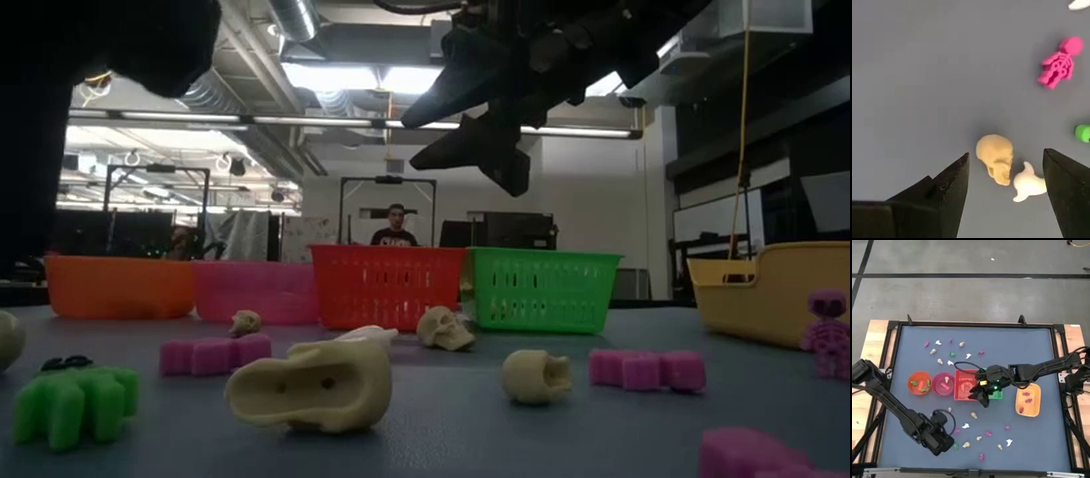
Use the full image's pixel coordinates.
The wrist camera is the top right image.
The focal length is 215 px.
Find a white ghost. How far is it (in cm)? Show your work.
Position in the image: (1028, 185)
Endpoints: (1029, 163), (1029, 196)
Size in the image = 196 - 163 = 33 px
True size ~ 2.1 cm
Depth = focal length * true size / size in the image = 215 * 2.1 / 33 = 13.7 cm
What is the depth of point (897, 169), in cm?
13.6
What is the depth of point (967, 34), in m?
0.128
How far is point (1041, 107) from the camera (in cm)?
14.5
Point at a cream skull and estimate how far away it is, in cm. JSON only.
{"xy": [995, 157], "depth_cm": 12.5}
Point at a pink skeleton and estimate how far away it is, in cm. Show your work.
Position in the image: (1061, 61)
Endpoints: (1041, 84), (1082, 43)
Size in the image = sqrt((1082 - 1041)**2 + (84 - 43)**2) = 58 px
True size ~ 3.5 cm
Depth = focal length * true size / size in the image = 215 * 3.5 / 58 = 13.0 cm
